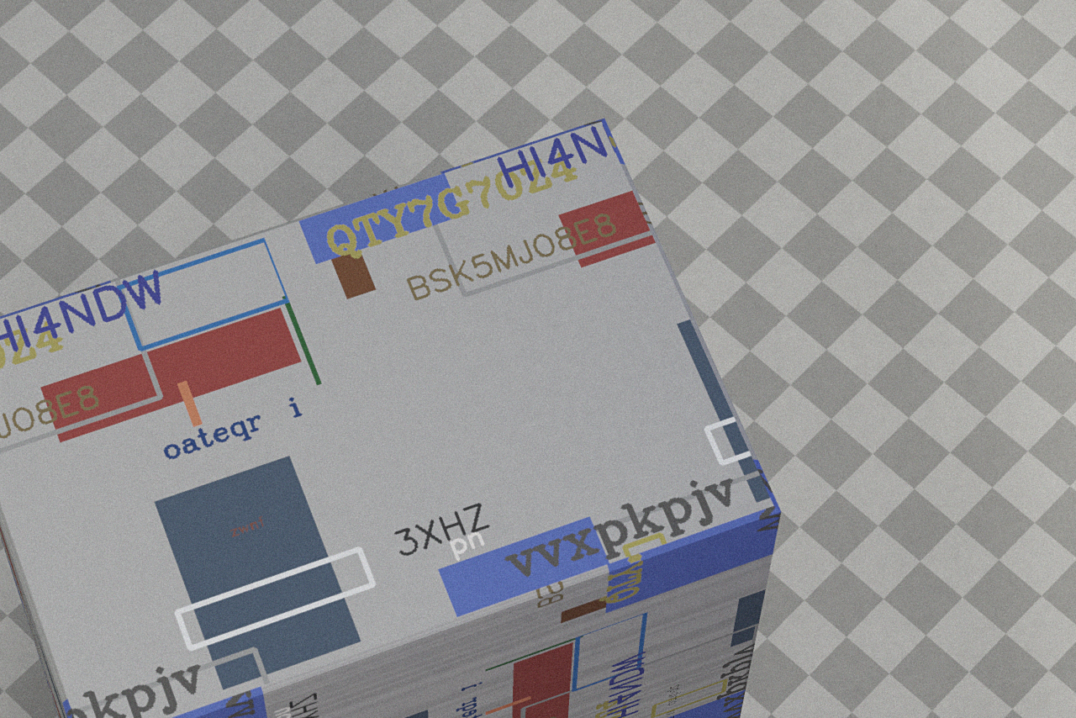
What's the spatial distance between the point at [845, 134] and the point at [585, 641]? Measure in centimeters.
22.1 cm
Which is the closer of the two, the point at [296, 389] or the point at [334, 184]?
the point at [296, 389]
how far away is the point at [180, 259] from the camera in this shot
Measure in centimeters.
46.8 cm
